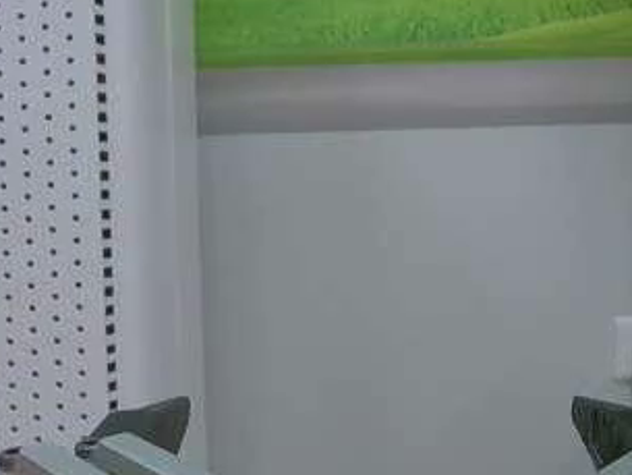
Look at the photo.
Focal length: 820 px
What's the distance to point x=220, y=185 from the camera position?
107.0 cm
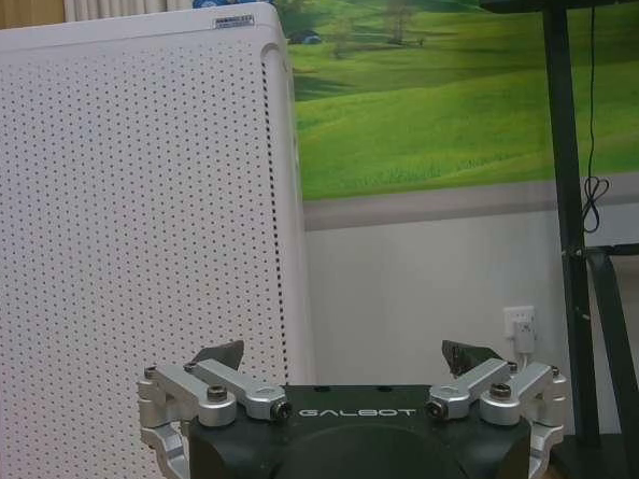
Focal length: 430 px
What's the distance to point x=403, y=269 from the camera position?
117.7 cm
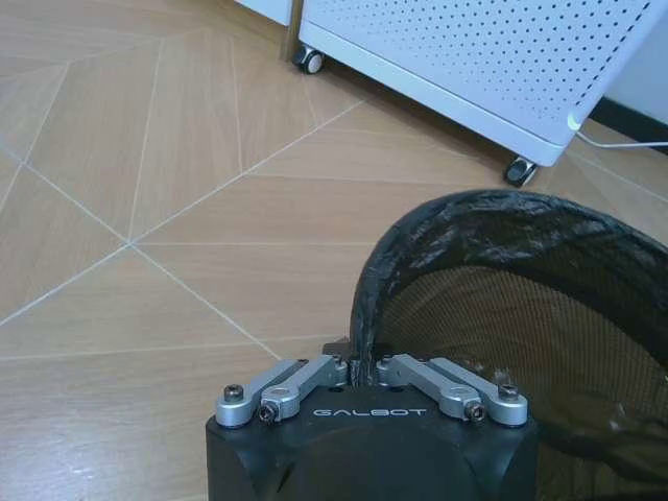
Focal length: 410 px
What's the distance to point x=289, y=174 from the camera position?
64.5 cm
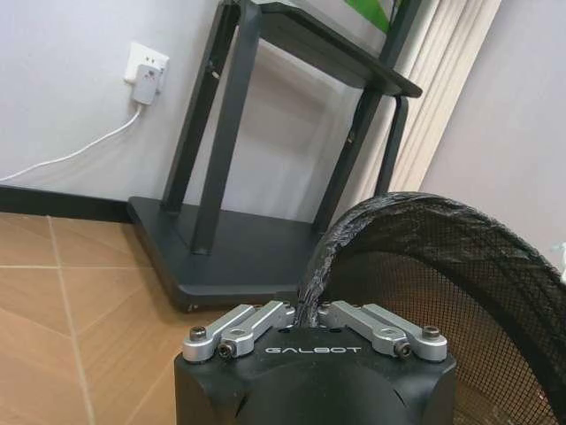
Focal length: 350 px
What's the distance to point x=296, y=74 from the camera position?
104.4 cm
